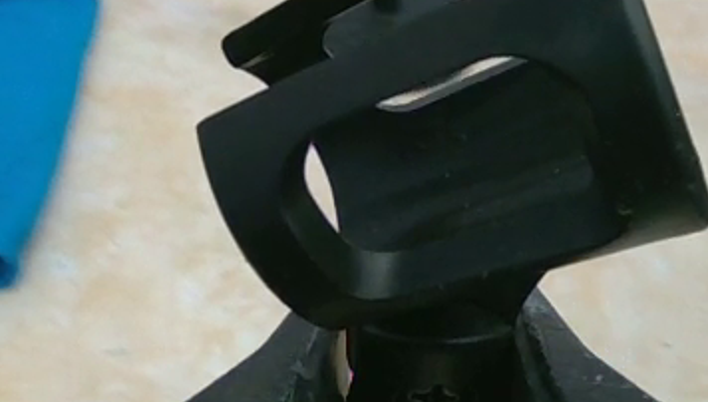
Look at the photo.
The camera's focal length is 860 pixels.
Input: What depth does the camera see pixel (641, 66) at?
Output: about 7.3 cm
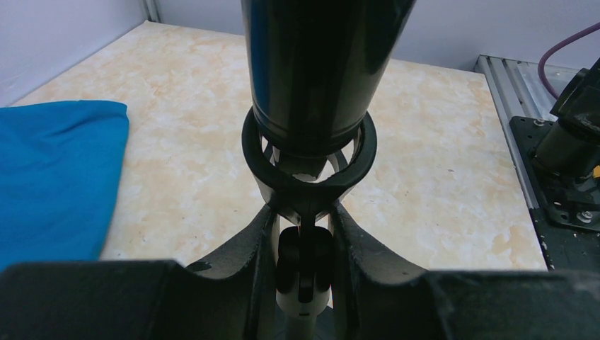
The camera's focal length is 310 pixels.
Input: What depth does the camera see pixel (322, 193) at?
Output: about 9.1 cm
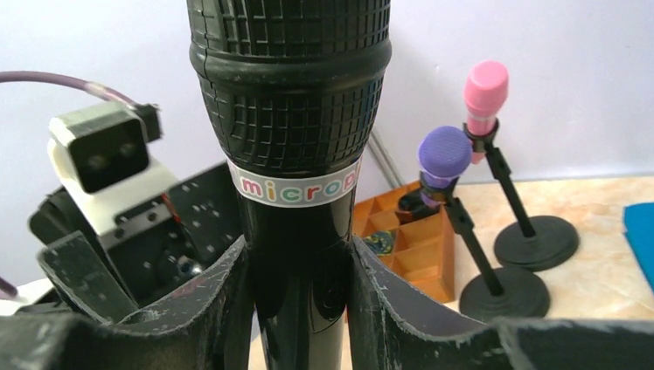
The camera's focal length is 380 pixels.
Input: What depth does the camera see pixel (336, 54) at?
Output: about 7.6 cm
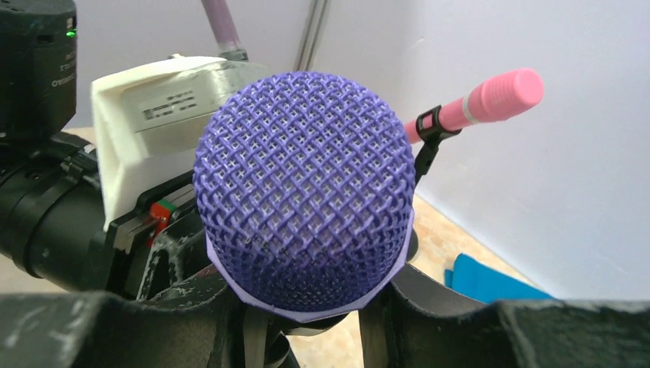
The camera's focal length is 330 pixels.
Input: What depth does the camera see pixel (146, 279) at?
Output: about 11.9 cm
